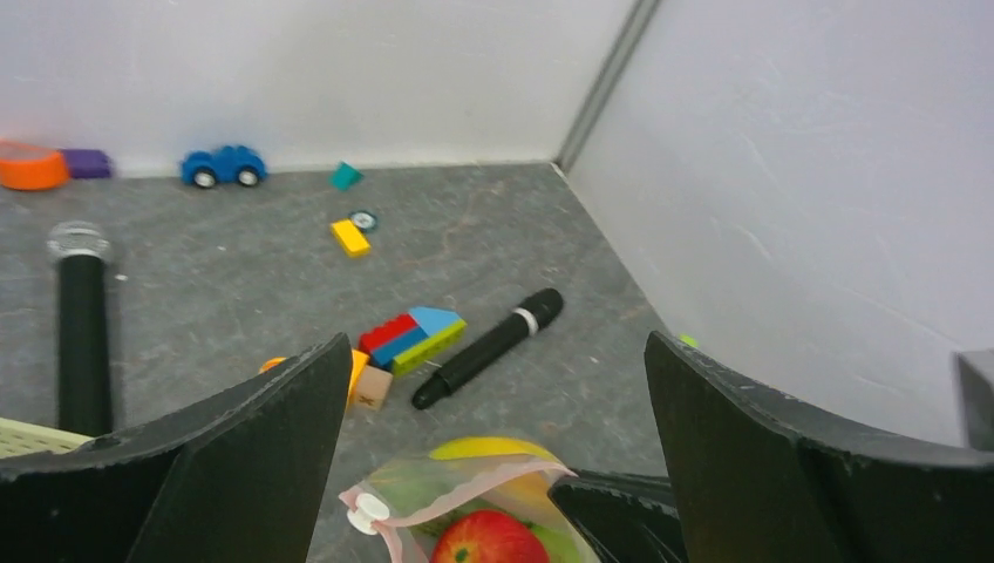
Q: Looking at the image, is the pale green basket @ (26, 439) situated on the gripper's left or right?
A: Easy: left.
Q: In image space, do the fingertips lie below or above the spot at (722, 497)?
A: The fingertips appear above the spot at (722, 497) in the picture.
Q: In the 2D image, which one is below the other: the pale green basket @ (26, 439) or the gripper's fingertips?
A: The pale green basket @ (26, 439) appears below the gripper's fingertips in the 2D image.
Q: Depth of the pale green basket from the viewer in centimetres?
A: 34.6 centimeters or so.
